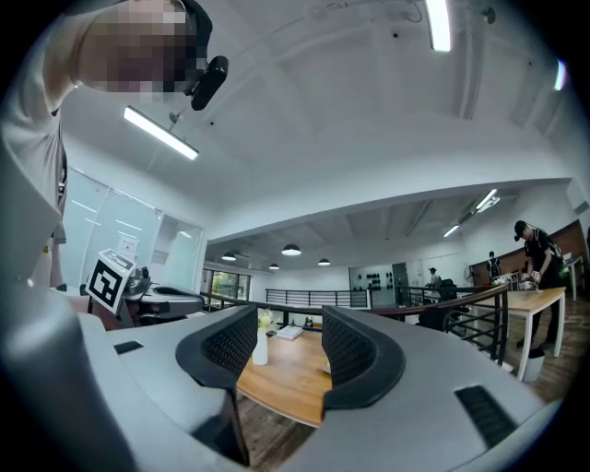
Query: Tell me: the white vase or the point at [204, 122], which is nearer the camera?
Result: white vase
Query: From where the camera sits, does the point at [256, 153] lie nearer than the point at [207, 285]? (yes/no)
Result: yes
